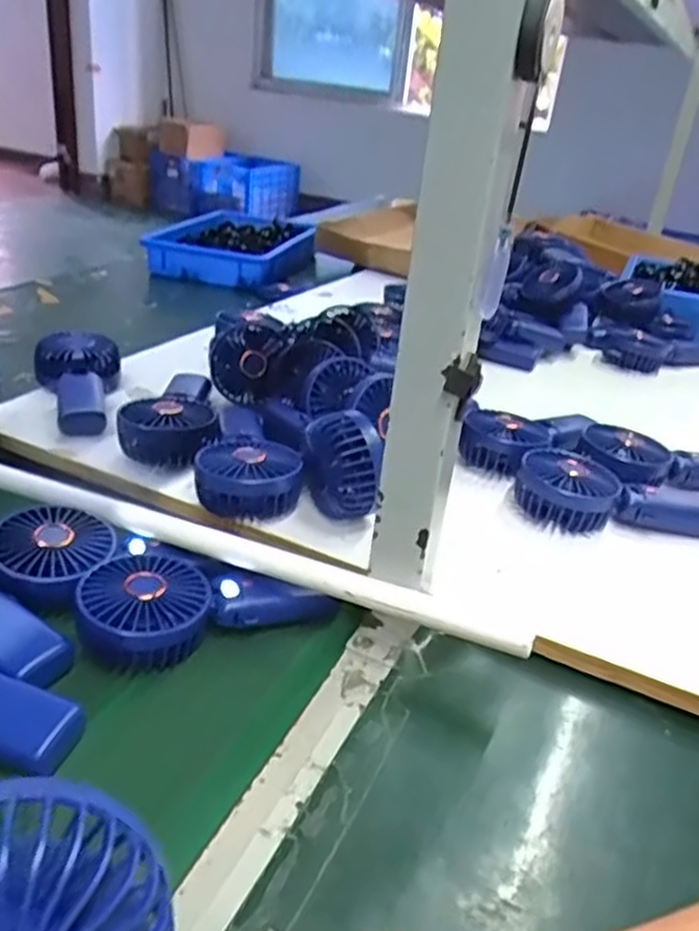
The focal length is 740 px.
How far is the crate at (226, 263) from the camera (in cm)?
146.0
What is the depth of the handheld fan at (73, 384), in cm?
74.9
